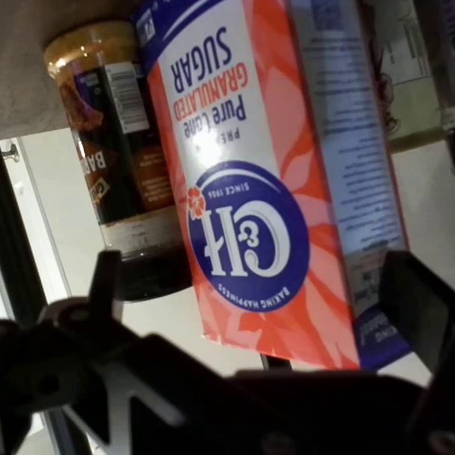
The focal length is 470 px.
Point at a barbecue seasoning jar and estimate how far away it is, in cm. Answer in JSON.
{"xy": [121, 164], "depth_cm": 23.7}
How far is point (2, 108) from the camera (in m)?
0.331
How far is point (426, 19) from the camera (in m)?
0.197
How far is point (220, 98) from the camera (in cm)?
18.8
